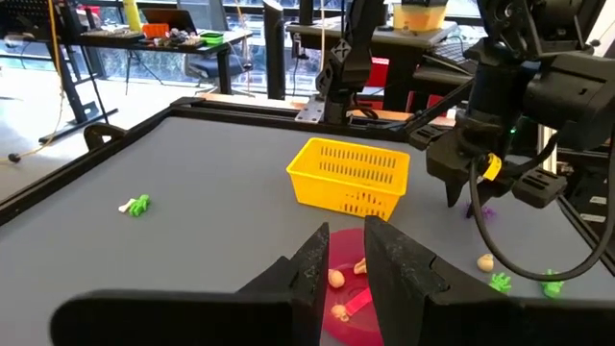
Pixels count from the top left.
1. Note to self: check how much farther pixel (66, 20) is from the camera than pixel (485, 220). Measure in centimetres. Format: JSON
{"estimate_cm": 147.5}
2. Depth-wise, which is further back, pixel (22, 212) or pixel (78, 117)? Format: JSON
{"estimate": "pixel (78, 117)"}
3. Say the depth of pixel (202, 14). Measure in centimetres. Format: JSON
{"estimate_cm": 304.8}
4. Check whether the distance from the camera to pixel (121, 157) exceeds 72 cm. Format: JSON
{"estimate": false}
